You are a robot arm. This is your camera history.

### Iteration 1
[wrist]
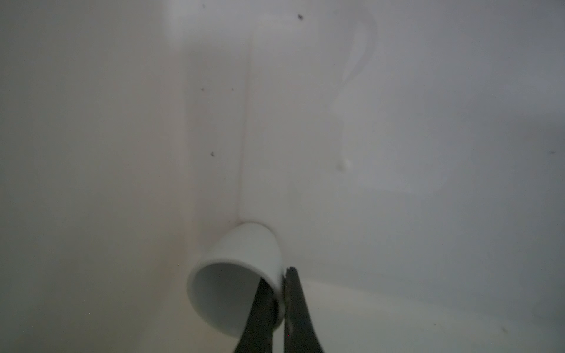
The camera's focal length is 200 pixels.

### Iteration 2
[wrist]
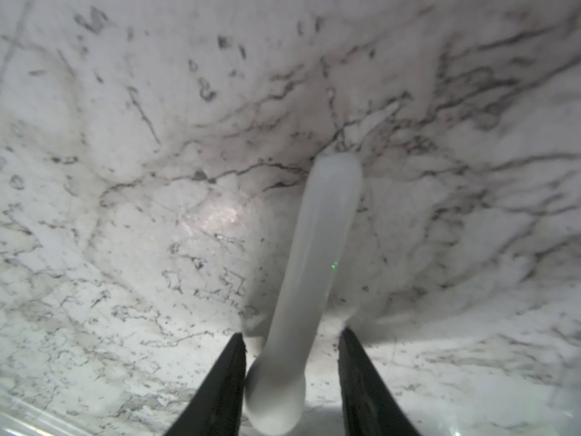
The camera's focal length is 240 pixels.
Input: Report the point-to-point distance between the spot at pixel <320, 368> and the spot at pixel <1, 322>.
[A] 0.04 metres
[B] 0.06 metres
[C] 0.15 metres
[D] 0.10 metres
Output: C
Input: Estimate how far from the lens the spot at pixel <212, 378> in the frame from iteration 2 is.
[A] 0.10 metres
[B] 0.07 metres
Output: B
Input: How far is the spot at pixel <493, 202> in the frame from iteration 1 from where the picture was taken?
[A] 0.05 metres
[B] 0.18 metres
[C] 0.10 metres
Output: C
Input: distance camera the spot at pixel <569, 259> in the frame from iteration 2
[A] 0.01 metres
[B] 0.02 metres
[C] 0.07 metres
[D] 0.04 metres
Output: C
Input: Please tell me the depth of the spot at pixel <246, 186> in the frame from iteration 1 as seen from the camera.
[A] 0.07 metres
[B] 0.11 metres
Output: B
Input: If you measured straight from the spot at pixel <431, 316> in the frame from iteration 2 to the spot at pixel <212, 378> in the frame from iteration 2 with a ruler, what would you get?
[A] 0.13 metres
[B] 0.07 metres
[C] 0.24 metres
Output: B
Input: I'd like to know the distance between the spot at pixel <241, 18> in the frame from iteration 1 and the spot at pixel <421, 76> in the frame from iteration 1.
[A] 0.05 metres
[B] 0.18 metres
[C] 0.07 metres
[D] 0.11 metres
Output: C
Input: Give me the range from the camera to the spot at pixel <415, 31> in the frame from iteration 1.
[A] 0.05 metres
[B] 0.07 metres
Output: B
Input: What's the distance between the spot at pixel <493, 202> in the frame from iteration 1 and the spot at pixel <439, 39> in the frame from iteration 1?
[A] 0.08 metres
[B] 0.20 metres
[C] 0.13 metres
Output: A
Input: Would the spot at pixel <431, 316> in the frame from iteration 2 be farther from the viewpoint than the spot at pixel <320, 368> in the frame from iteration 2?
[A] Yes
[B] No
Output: B
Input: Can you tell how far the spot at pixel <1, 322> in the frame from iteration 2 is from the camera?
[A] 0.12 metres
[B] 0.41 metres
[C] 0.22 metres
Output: A
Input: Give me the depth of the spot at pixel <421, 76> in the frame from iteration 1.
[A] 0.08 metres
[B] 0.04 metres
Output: A
